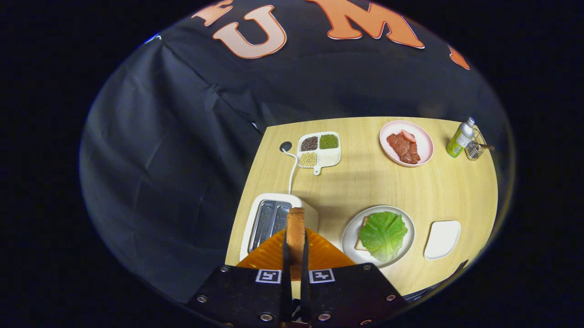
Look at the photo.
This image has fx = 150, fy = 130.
### Work out how far point (320, 274) is from the camera's viewpoint.
1. 0.014 meters
2. 0.133 meters
3. 0.063 meters
4. 0.030 meters
3. 0.063 meters

### Work out how far point (229, 89) is from the camera's viewpoint.
1. 0.690 meters
2. 1.038 meters
3. 1.563 meters
4. 2.352 meters
1. 0.690 meters

### Work out how far point (179, 168) is from the camera's viewpoint.
1. 0.871 meters
2. 0.436 meters
3. 0.616 meters
3. 0.616 meters

